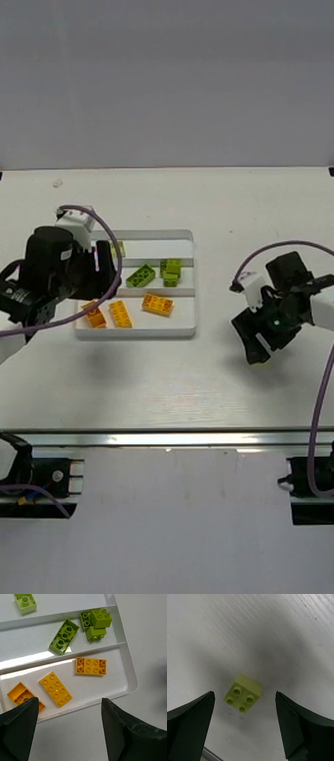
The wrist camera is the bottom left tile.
- lateral offset of the tray at pixel (119, 681) from the gripper fingers (cm)? Reply in plain English.
- For the tray at pixel (119, 681): 10.3 cm right.
- Operator question: is the orange legos at pixel (55, 689) on the right of the gripper? True or false?
- False.
- What is the projected distance from the fingertips to the tray at pixel (119, 681) along the approach direction (cm)? Reply in plain English.
- Around 14.8 cm to go.
- If the end effector travels 4 cm straight along where it's pointed, does it stop short of the orange legos at pixel (55, 689)? True or false?
- True.
